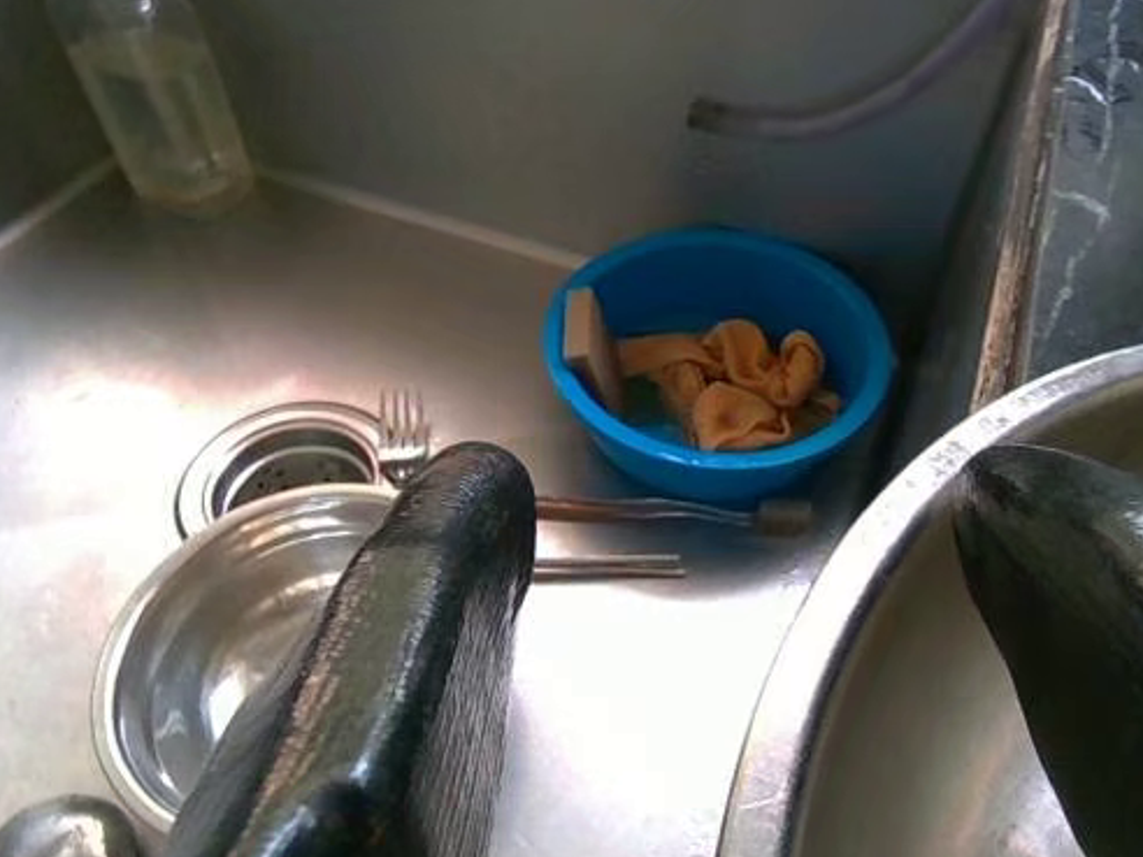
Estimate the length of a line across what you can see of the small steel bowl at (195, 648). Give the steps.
Actual size ≈ 12.6 cm
Edges: (105, 772), (312, 489)
Size in the image = sqrt((312 - 105)^2 + (772 - 489)^2) = 351 px
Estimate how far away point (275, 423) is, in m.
0.479
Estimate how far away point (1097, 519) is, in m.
0.077
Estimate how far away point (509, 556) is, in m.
0.088
